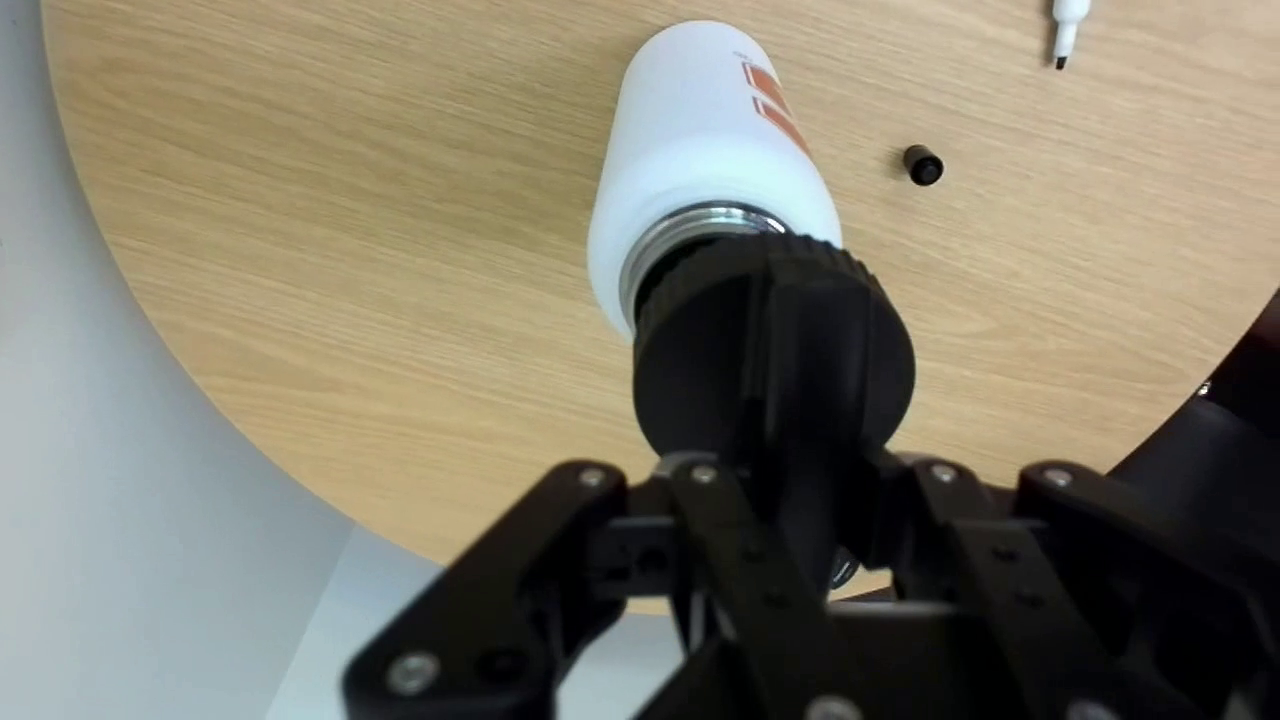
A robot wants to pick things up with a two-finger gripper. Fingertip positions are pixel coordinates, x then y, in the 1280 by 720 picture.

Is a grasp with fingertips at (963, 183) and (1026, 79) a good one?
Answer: No

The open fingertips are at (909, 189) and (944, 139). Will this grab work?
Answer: Yes

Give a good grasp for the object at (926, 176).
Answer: [[891, 184], [949, 138]]

